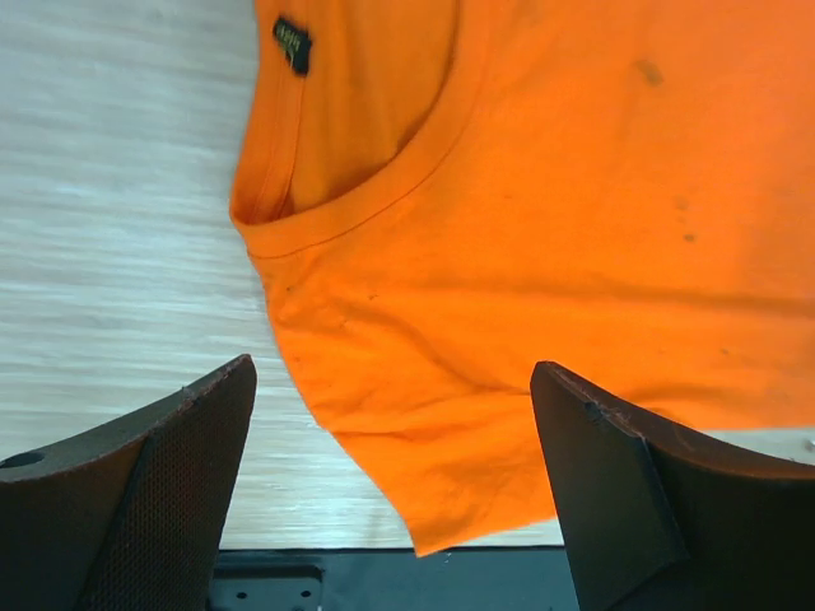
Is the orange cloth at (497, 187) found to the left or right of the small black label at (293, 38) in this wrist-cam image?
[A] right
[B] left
A
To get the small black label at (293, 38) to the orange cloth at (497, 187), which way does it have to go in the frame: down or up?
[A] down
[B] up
A
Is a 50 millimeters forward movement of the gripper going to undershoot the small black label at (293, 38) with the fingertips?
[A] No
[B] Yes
B
